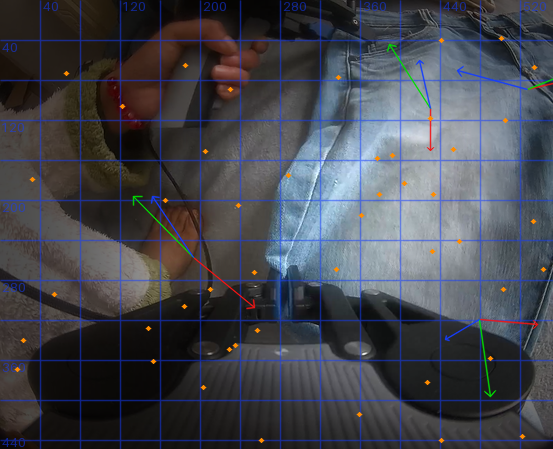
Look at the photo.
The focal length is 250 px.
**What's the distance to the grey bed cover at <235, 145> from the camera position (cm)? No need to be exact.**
26 centimetres.

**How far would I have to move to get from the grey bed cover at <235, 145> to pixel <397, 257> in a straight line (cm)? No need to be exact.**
19 centimetres.

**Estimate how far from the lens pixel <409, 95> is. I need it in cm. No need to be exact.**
19 centimetres.

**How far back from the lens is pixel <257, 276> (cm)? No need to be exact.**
21 centimetres.

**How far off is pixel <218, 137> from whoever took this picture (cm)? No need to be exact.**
28 centimetres.

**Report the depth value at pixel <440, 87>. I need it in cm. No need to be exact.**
18 centimetres.

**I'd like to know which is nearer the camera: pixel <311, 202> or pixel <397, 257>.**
Pixel <397, 257>.

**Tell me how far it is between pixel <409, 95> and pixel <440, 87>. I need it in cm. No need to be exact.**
4 centimetres.

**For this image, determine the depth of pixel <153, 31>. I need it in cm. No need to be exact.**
44 centimetres.

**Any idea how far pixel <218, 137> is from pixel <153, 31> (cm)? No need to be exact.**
45 centimetres.

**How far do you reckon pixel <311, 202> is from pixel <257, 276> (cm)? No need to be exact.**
8 centimetres.

